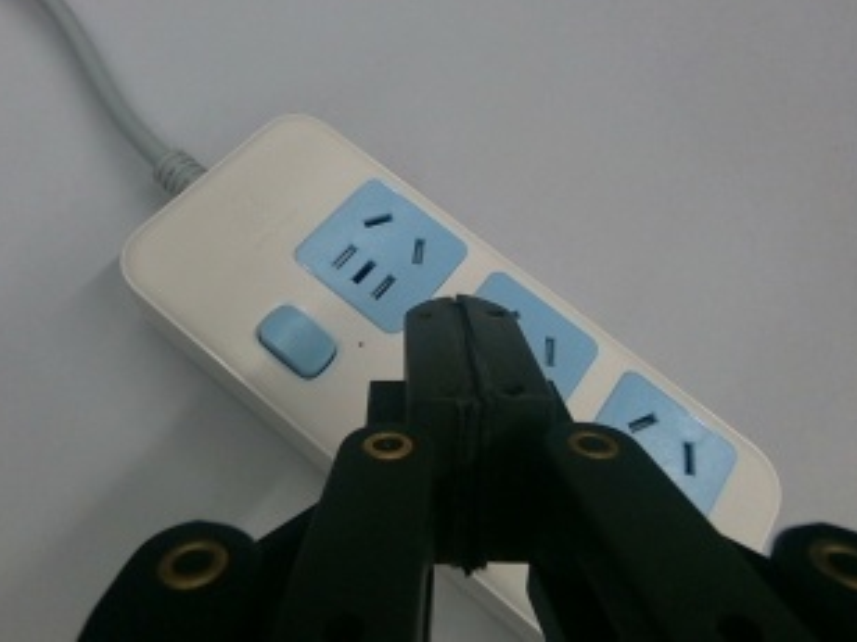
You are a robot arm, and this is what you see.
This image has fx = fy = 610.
Fingers open to 2.3 cm. Is the blue switch too wide for them? Format: JSON
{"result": false}
Given the location of the blue switch at 299,343, what camera-frame translation (left/right, up/down, forward/back) would bring the strip at 268,237 to it? (Unit: cm) No need to be exact. Count right and down and forward as positive. Format: JSON
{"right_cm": 1, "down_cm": 3, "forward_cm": -1}
